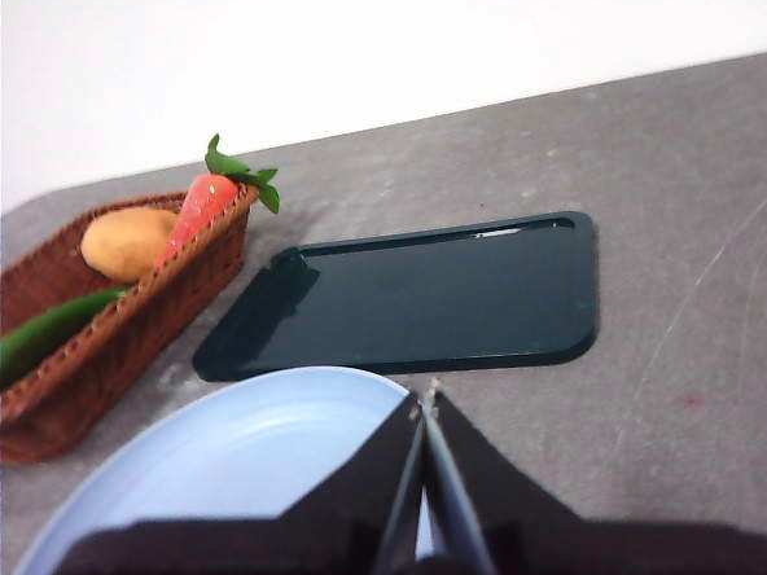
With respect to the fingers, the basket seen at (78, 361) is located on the left.
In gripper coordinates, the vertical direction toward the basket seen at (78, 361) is down.
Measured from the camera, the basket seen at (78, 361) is 33 cm away.
